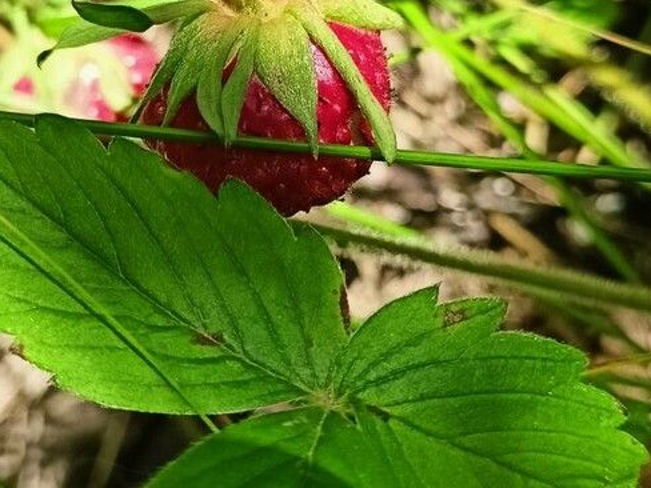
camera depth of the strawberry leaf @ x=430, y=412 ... 7.9 centimeters
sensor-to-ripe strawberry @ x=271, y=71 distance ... 8.7 centimeters
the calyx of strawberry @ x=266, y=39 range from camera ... 8.8 centimeters
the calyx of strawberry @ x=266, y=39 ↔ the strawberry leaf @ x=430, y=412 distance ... 2.3 centimeters
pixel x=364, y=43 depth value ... 9.1 centimeters
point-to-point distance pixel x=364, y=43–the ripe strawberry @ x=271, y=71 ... 0.7 centimeters
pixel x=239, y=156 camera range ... 8.8 centimeters
